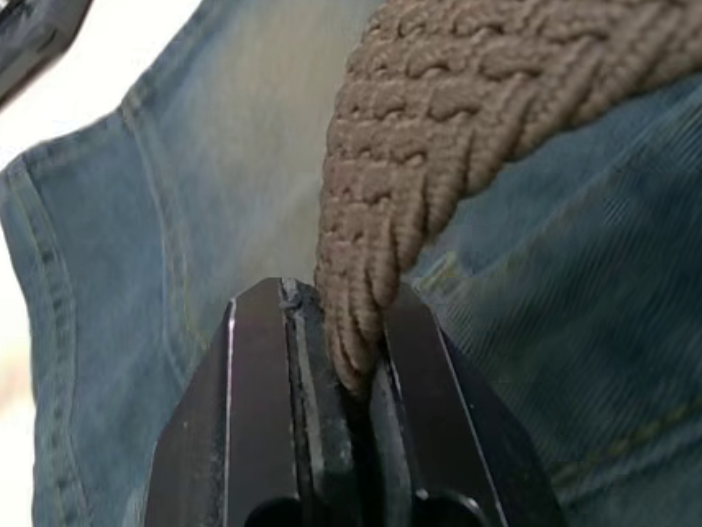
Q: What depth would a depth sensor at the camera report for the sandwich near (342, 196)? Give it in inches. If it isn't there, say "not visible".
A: not visible
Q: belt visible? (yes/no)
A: Yes.
